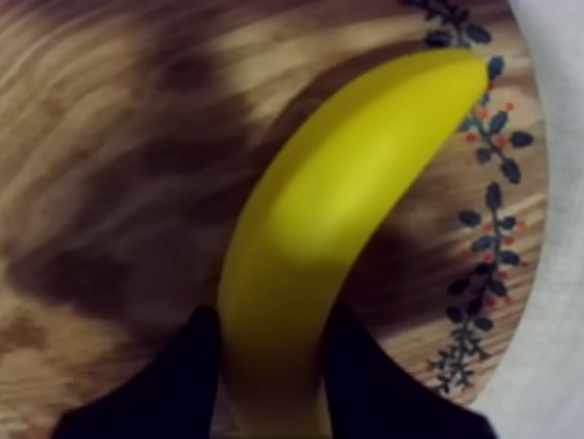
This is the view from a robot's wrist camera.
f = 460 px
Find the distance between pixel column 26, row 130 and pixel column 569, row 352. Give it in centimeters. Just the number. 22.4
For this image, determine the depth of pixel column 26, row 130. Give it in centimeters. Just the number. 12.4
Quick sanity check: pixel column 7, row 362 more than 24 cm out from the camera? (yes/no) No.
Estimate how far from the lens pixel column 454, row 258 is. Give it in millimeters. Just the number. 135
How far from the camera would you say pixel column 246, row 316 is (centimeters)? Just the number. 10.2
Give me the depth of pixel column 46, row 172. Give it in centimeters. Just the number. 12.9
